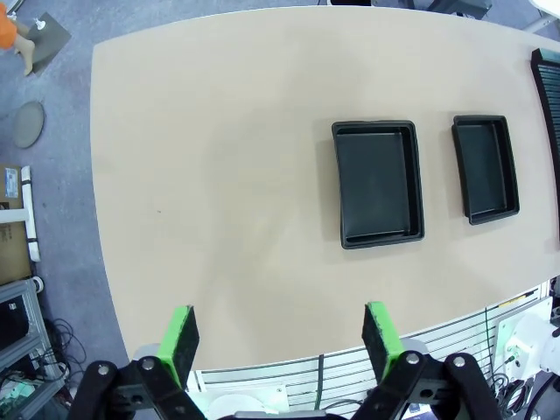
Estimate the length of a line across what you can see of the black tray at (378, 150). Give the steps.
Actual size ≈ 19.0 cm
Edges: (373, 121), (383, 244)
Size in pixels = √((383 - 373)² + (244 - 121)²) = 123 px
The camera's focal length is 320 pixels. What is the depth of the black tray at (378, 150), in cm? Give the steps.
Distance = focal length × actual size / size in pixels = 320 × 19.0 / 123 = 49.4 cm
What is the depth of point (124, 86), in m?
0.45
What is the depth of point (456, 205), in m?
0.50
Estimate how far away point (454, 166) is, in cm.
49.8
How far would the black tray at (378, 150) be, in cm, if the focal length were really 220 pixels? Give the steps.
Distance = focal length × actual size / size in pixels = 220 × 19.0 / 123 = 34.0 cm
